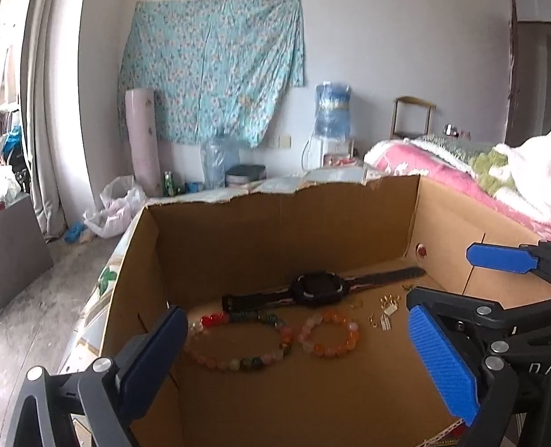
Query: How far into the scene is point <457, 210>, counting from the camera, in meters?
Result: Its depth is about 0.239 meters.
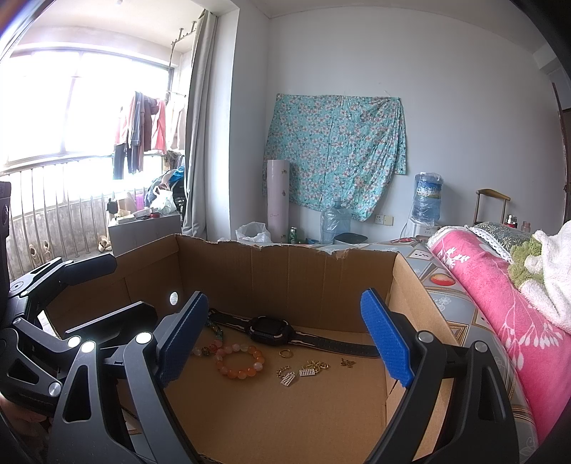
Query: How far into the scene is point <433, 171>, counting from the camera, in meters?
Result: Its depth is about 1.532 meters.
